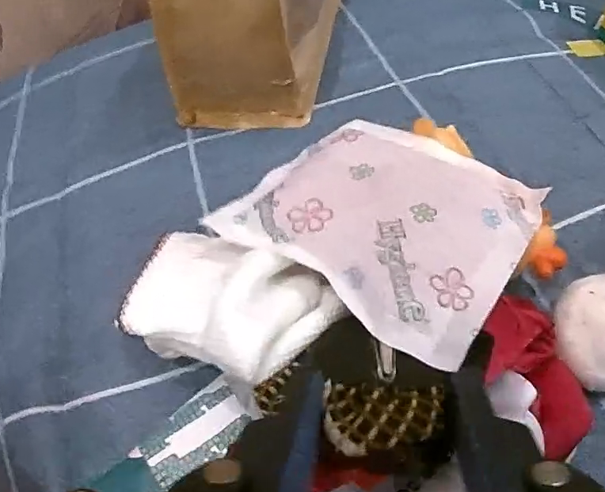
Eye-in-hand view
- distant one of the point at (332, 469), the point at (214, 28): The point at (214, 28).
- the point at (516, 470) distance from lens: 0.07 m.
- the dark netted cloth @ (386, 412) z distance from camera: 0.12 m.
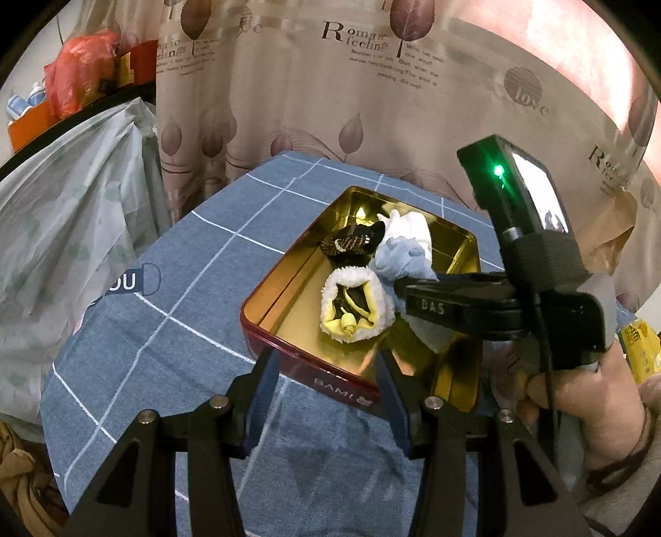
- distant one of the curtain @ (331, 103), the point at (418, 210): The curtain @ (331, 103).
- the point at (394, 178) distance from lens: 0.45 m.
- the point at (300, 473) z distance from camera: 0.14 m.
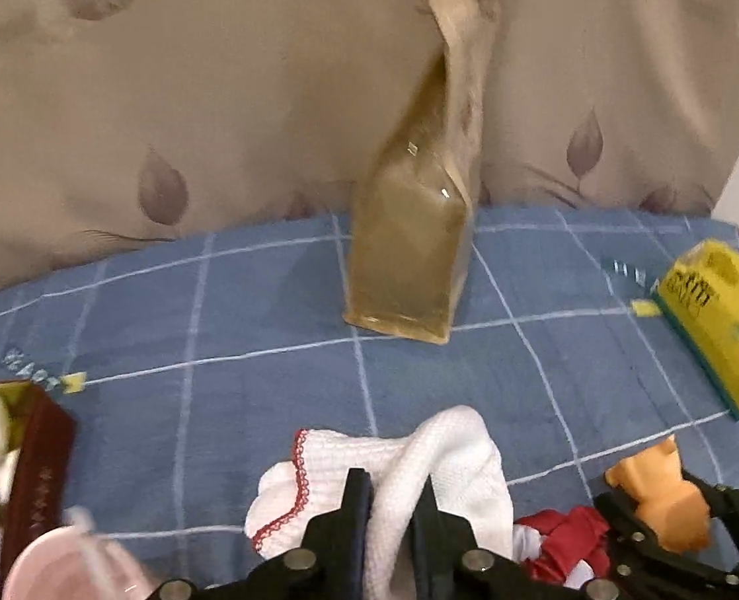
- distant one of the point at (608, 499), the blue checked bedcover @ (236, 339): The blue checked bedcover @ (236, 339).
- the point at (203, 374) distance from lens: 0.27 m.
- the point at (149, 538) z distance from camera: 0.18 m.
